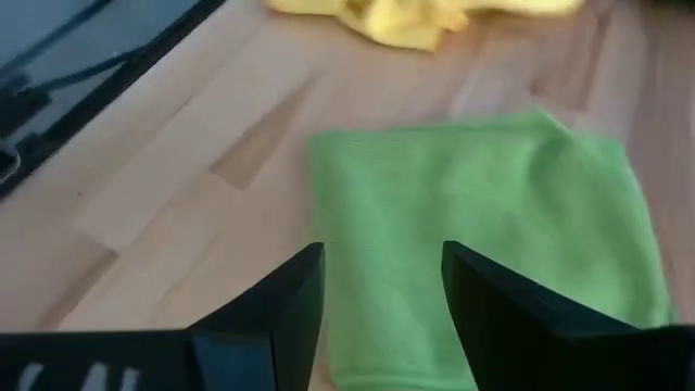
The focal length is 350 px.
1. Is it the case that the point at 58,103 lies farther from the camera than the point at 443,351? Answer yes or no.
yes
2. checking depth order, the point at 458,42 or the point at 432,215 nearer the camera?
the point at 432,215
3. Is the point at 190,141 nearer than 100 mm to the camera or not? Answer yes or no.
no
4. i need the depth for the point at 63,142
242 mm
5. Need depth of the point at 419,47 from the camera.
285 mm
